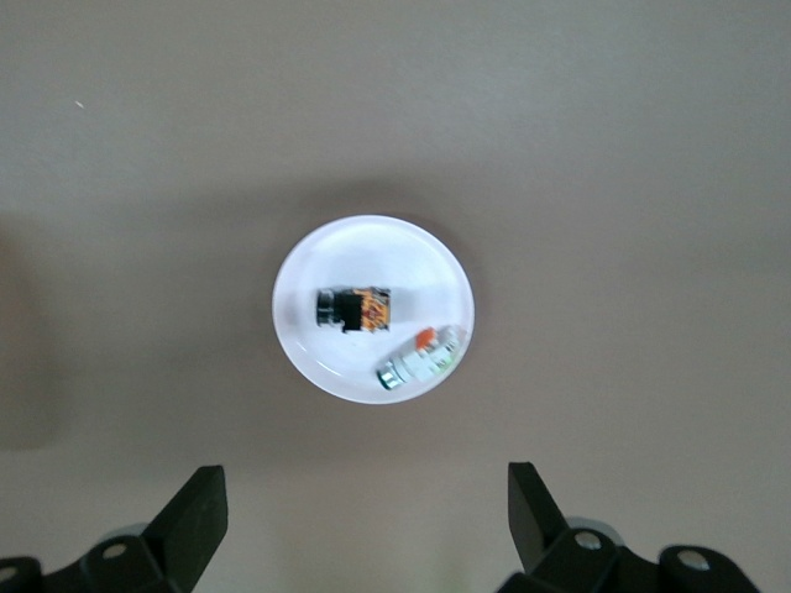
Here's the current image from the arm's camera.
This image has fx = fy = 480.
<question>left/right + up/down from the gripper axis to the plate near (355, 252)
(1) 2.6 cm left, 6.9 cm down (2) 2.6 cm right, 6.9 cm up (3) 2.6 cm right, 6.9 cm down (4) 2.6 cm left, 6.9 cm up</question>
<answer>(4)</answer>
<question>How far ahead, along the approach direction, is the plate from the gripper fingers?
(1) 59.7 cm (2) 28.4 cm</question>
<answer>(2)</answer>
